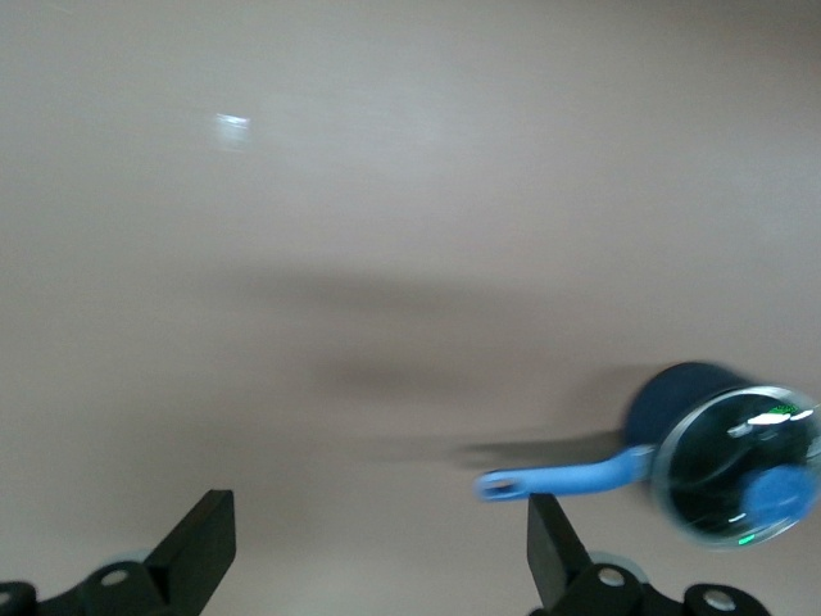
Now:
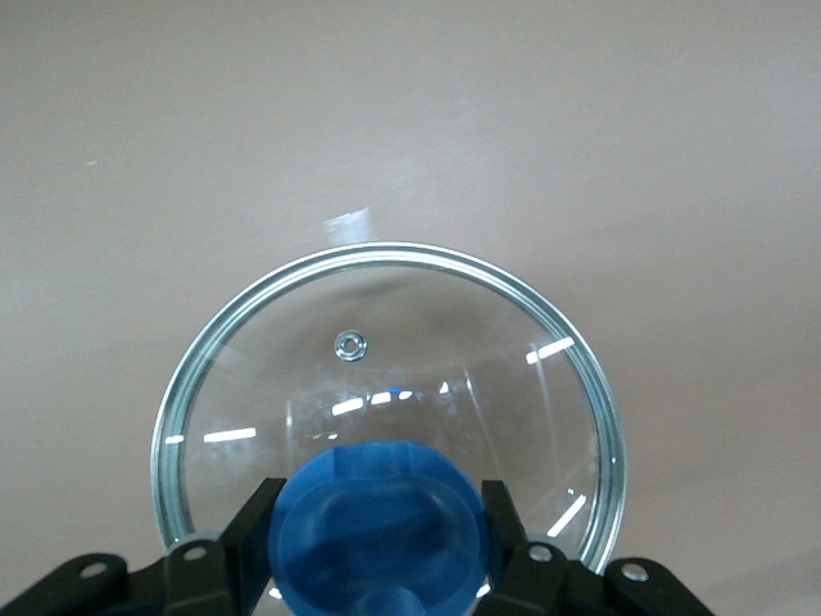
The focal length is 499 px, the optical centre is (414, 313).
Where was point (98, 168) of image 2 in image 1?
[69, 18]
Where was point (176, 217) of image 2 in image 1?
[117, 75]
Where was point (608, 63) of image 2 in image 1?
[429, 85]
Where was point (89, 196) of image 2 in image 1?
[57, 35]
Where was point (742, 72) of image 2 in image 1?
[507, 123]
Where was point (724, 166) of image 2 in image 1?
[479, 176]
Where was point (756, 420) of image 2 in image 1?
[451, 340]
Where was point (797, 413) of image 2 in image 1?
[476, 344]
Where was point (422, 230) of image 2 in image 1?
[280, 146]
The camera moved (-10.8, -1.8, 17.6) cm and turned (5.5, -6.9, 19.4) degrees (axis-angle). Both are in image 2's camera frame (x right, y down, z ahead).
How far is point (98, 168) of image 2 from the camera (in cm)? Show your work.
Same point in image 1: (69, 18)
Lens distortion: small
Corrected for the turn = (69, 18) rotated by (-5.5, 6.9, -19.4) degrees = (101, 203)
Disparity in y = 203 - 168 = 35 px
Pixels from centre = 203 - 313 = -110 px
Depth = (focal length × move down - pixels from centre × move ahead) / disparity = (499 × (-1.8) - (-110) × 17.6) / 35 = (-898.2 - (-1936)) / 35 = 1037.8 / 35 = 29.7 cm
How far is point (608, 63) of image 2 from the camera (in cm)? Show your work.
Same point in image 1: (429, 85)
Lens distortion: small
Corrected for the turn = (429, 85) rotated by (-5.5, 6.9, -19.4) degrees = (420, 137)
Disparity in x = 420 - 608 = -188 px
Pixels from centre = 420 - 414 = 6 px
Depth = (focal length × move right - pixels from centre × move ahead) / disparity = (499 × (-10.8) - 6 × 17.6) / (-188) = (-5389.2 - 105.6) / (-188) = -5494.8 / (-188) = 29.2 cm
